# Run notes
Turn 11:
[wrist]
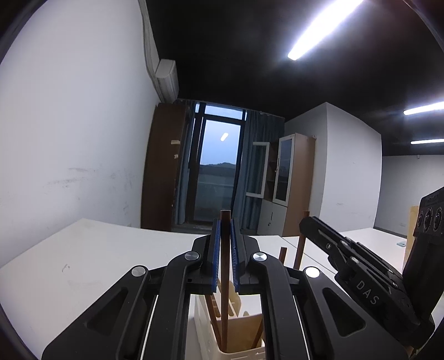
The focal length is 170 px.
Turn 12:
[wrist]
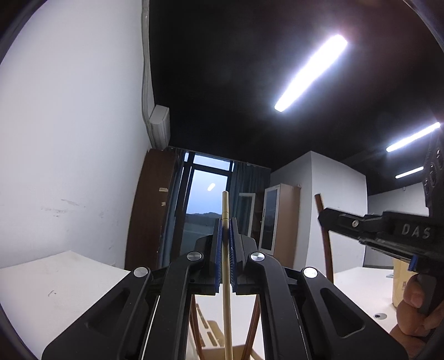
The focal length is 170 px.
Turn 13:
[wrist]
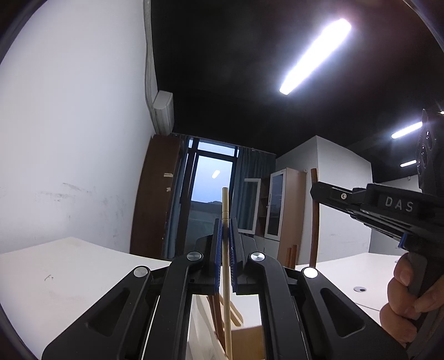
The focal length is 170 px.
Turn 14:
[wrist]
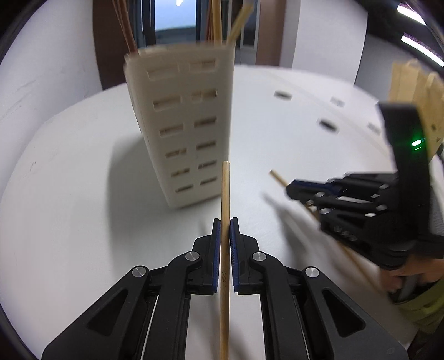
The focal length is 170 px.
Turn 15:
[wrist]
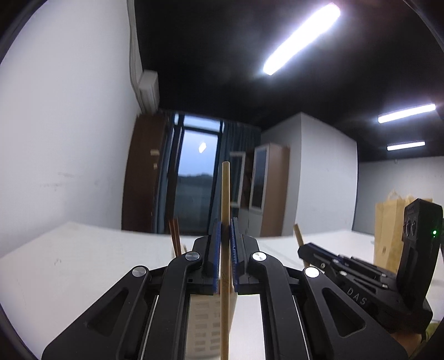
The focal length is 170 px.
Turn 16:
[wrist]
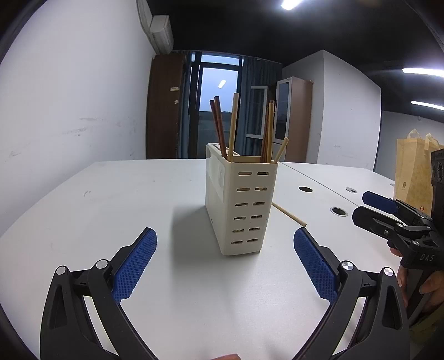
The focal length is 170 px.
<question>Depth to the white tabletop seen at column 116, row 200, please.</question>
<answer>0.4 m</answer>
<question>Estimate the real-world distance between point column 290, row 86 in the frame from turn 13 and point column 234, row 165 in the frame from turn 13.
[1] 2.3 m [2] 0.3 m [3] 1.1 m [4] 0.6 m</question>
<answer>1</answer>
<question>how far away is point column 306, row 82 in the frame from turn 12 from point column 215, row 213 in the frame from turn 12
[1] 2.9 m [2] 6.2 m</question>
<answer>1</answer>
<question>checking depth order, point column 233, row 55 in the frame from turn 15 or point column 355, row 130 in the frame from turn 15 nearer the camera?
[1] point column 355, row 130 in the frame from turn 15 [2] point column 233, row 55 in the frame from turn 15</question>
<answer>2</answer>
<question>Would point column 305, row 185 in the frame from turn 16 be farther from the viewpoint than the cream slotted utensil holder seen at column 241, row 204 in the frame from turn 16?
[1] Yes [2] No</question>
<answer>1</answer>
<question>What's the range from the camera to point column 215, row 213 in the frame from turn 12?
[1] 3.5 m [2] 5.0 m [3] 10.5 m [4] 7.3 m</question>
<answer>1</answer>
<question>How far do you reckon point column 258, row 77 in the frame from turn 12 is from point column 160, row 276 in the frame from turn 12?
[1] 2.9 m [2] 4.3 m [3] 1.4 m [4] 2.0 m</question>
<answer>4</answer>
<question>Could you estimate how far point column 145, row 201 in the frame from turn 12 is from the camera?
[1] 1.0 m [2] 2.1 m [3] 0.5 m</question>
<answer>2</answer>
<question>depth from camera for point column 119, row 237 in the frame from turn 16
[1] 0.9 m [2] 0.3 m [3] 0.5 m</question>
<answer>2</answer>
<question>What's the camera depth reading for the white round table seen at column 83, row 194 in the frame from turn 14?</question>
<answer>0.2 m</answer>
